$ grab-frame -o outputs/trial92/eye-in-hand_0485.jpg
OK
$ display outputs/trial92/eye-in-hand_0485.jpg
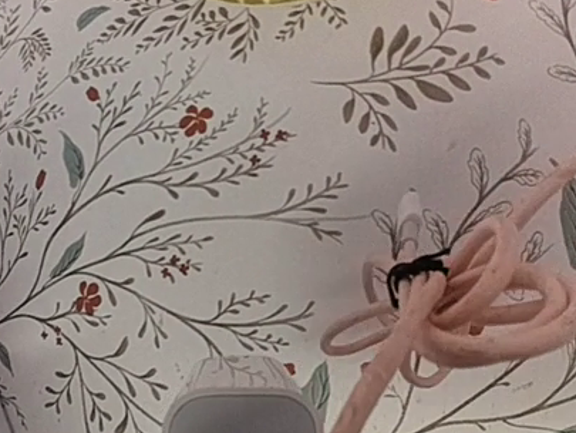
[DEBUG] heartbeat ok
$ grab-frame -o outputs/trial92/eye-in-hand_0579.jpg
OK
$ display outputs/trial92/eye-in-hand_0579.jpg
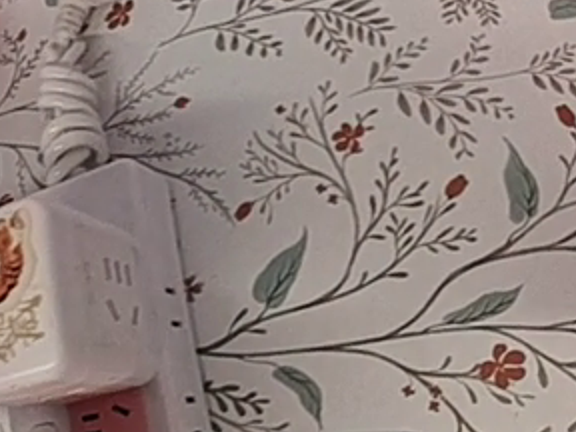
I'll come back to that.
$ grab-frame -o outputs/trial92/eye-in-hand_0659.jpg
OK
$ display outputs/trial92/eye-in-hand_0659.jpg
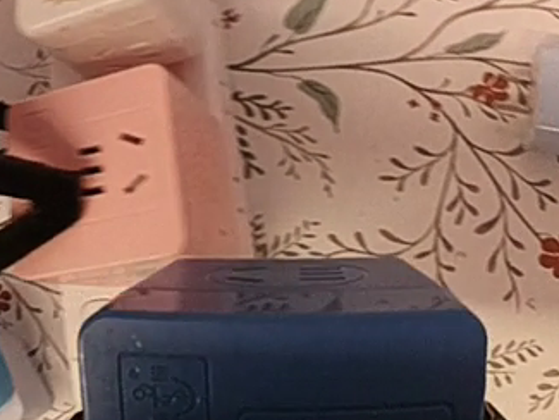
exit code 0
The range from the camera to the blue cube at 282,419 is 7.9 cm.
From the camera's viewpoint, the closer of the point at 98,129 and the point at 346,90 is the point at 98,129.
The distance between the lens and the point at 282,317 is 7.8 cm.
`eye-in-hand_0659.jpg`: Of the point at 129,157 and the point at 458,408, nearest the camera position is the point at 458,408.
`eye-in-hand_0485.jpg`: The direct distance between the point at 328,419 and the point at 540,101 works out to 12.8 cm.
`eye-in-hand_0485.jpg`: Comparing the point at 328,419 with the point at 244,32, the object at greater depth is the point at 244,32.
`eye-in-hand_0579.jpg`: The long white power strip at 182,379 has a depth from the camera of 24.3 cm.
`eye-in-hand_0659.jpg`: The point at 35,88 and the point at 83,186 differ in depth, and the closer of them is the point at 83,186.
